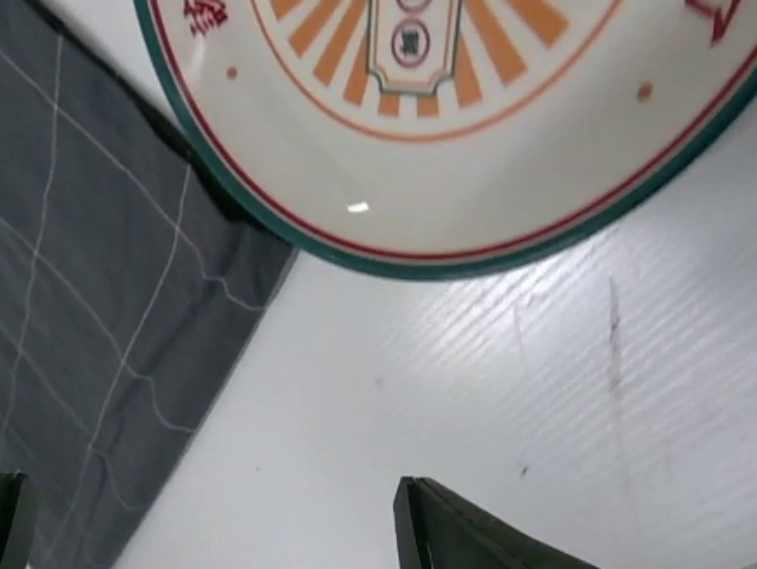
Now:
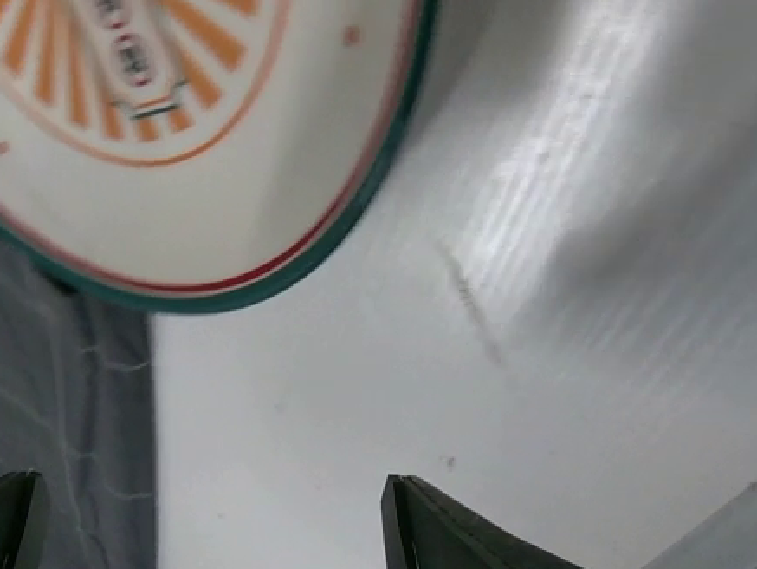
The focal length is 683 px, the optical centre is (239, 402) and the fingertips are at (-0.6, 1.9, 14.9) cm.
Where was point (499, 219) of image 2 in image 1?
[680, 277]
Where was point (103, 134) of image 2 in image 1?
[341, 94]
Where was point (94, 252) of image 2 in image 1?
[282, 191]
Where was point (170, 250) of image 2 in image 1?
[361, 213]
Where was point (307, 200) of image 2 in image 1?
[515, 217]
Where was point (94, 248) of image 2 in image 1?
[283, 188]
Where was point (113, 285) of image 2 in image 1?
[293, 225]
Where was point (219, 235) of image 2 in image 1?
[415, 214]
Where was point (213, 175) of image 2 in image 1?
[436, 163]
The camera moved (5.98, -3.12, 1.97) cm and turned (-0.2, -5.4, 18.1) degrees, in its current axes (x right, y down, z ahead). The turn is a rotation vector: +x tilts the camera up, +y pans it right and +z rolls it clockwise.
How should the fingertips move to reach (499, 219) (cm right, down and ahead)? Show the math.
Match in image 1: (680, 277)
Lens distortion: small
Corrected for the turn = (680, 277) rotated by (0.2, 5.4, -18.1) degrees = (710, 116)
Disparity in x = 710 - 499 = 211 px
Pixels from centre = 710 - 239 = 471 px
Depth = (focal length × move right - pixels from centre × move ahead) / disparity = (683 × 5.98 - 471 × 1.97) / 211 = (4084.34 - 927.87) / 211 = 3156.47 / 211 = 15.0 cm
Right of the camera = (x - centre x) × depth / focal length = (499 - 239) × 15.0 / 683 = 5.7 cm
Down from the camera = (y - centre y) × depth / focal length = (219 - 402) × 15.0 / 683 = -4.0 cm
From the fingertips = (right, down, depth) - fingertips = (5.7, -4.0, 15.0) - (-0.6, 1.9, 14.9) = (6.3, -5.9, 0.1) cm
Between the fingers? no
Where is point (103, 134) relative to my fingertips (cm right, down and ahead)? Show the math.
Match in image 1: (341, 94)
Lens distortion: small
Corrected for the turn = (341, 94) rotated by (0.2, 5.4, -18.1) degrees = (304, 61)
Disparity in x = 304 - 103 = 201 px
Pixels from centre = 304 - 239 = 65 px
Depth = (focal length × move right - pixels from centre × move ahead) / disparity = (683 × 5.98 - 65 × 1.97) / 201 = (4084.34 - 128.05) / 201 = 3956.29 / 201 = 19.7 cm
Right of the camera = (x - centre x) × depth / focal length = (103 - 239) × 19.7 / 683 = -3.9 cm
Down from the camera = (y - centre y) × depth / focal length = (134 - 402) × 19.7 / 683 = -7.7 cm
From the fingertips = (right, down, depth) - fingertips = (-3.9, -7.7, 19.7) - (-0.6, 1.9, 14.9) = (-3.3, -9.6, 4.8) cm
Between the fingers? no
